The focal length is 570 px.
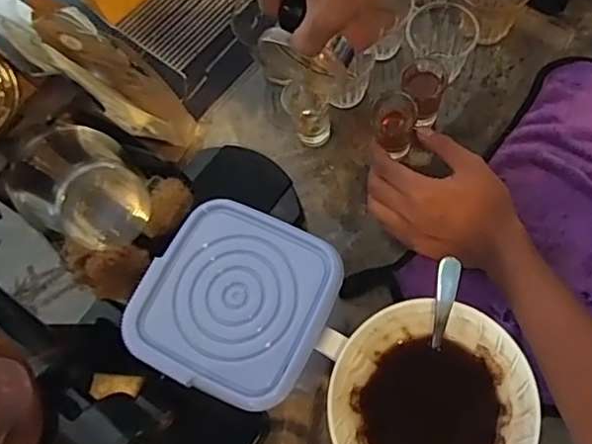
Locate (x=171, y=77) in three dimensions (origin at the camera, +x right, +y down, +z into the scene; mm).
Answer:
(-127, -149, 594)

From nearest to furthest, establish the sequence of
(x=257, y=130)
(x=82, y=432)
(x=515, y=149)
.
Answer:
(x=82, y=432)
(x=515, y=149)
(x=257, y=130)

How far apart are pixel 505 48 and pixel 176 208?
0.391 metres

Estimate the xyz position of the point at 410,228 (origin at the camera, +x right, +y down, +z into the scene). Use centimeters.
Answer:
(10.1, 0.6, 49.5)

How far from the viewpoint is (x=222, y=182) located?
54.9 cm

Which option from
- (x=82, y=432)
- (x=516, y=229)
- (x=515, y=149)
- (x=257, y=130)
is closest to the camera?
(x=82, y=432)

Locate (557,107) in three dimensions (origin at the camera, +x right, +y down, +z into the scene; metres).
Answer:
(0.262, -0.115, 0.546)

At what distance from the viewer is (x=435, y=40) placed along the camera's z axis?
580 mm

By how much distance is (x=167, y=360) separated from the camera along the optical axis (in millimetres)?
337

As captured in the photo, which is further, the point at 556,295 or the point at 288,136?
the point at 288,136

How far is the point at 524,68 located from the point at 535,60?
14 millimetres

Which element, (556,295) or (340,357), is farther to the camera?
(556,295)

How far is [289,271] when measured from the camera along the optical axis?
34.9 cm

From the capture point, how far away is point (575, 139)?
53.1 cm

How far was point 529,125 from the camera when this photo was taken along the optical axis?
0.544 m

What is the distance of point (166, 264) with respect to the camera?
35.4 centimetres

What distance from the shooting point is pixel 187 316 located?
1.129ft

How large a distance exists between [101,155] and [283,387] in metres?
0.251

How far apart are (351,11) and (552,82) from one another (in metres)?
0.308

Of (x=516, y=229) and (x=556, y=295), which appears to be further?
(x=516, y=229)

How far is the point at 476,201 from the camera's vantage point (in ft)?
1.556

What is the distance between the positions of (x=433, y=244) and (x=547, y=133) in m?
0.170

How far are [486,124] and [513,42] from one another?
110 millimetres
